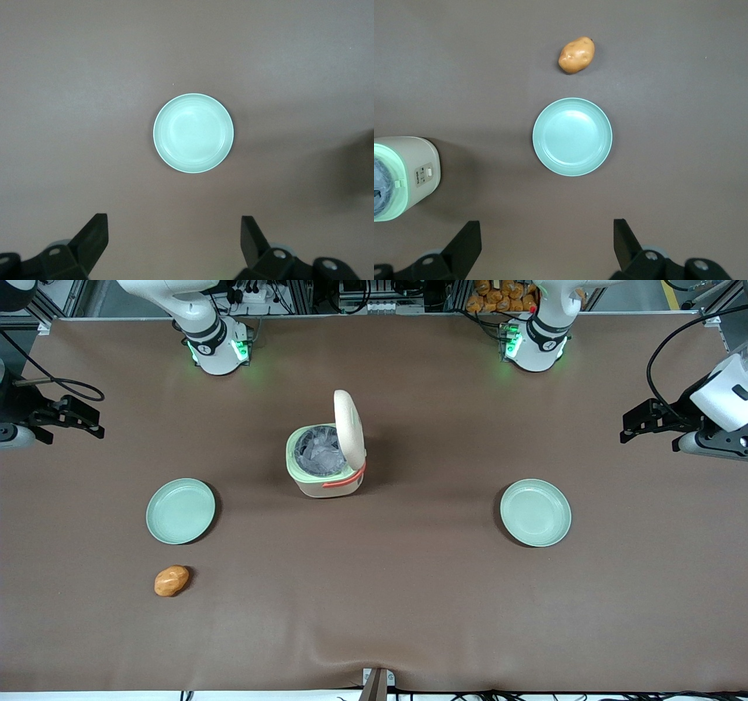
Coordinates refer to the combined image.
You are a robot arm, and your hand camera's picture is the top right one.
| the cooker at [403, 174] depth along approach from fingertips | 28 cm |
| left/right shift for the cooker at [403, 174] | left 31 cm |
